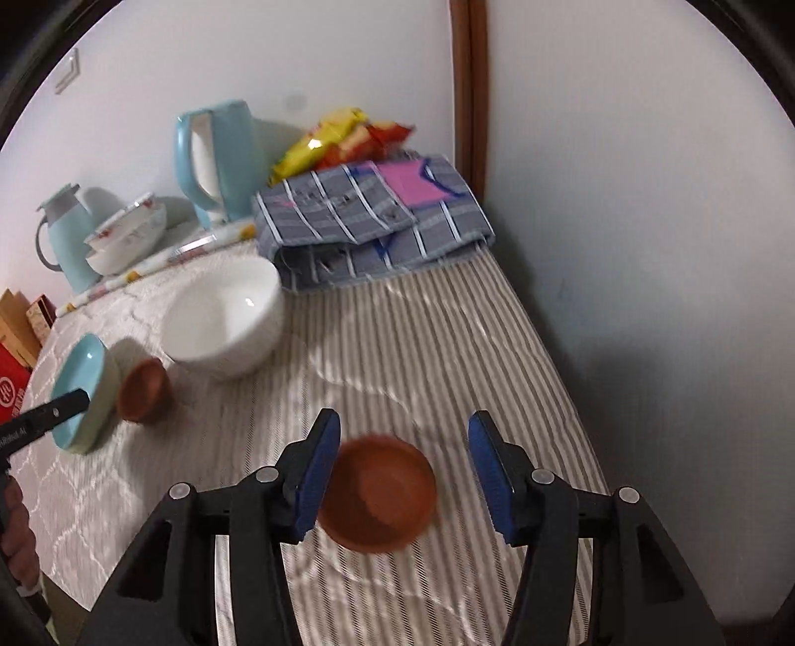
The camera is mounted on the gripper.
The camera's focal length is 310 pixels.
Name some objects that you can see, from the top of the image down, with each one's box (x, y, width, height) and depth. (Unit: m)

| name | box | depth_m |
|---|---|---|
| light blue pitcher | [175, 100, 92, 129] | 0.334 |
| yellow snack bag | [270, 108, 98, 78] | 0.376 |
| red snack bag | [316, 122, 98, 47] | 0.352 |
| gray plaid cloth | [254, 156, 240, 135] | 0.322 |
| white bowl | [160, 257, 125, 123] | 0.269 |
| brown bowl | [318, 435, 119, 118] | 0.167 |

